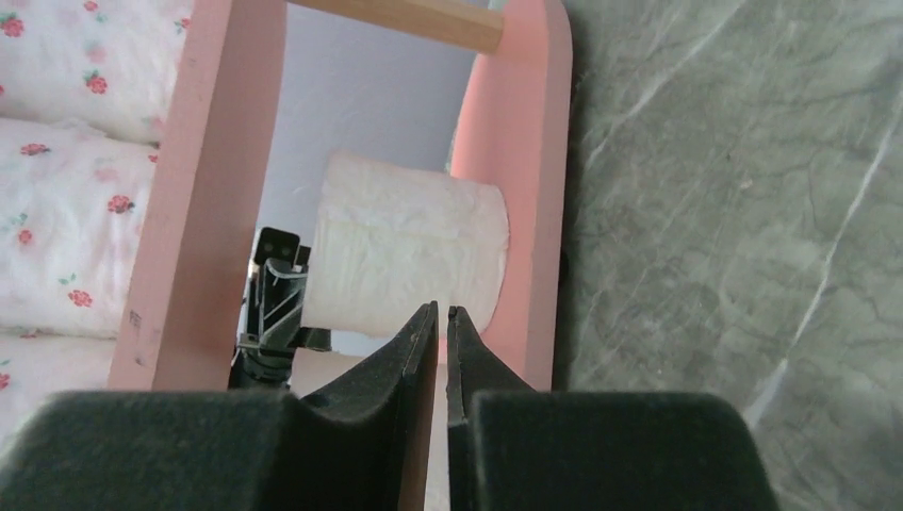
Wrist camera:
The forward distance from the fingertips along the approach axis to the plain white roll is 73 mm.
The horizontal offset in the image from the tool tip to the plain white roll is 21 mm left.
